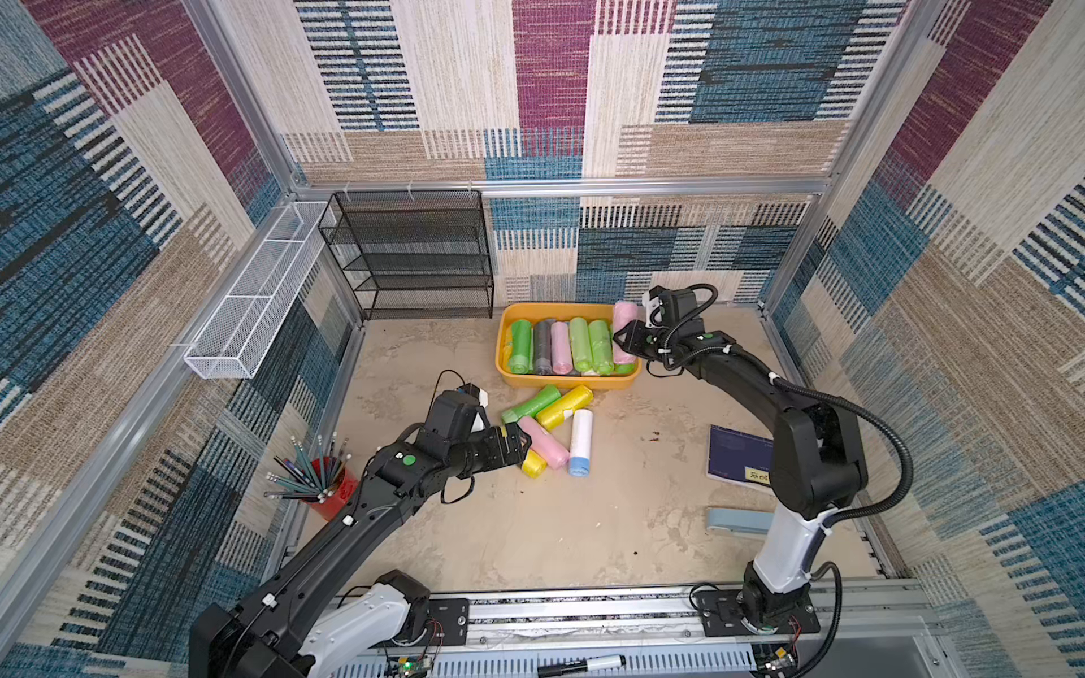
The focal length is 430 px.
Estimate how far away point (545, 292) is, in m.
1.23
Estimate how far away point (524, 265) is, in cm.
115.5
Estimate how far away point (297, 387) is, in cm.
97.0
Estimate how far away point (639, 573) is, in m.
0.80
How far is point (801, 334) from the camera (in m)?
1.13
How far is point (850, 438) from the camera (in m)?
0.51
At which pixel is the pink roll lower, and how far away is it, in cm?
(561, 353), 103.7 cm
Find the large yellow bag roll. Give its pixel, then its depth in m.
(507, 333), 1.113 m
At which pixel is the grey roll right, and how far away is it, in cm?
(543, 328), 107.9 cm
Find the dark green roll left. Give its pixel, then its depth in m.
(521, 329), 1.087 m
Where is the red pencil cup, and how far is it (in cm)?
(316, 481), 82.6 cm
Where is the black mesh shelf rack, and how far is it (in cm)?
(404, 253), 111.6 cm
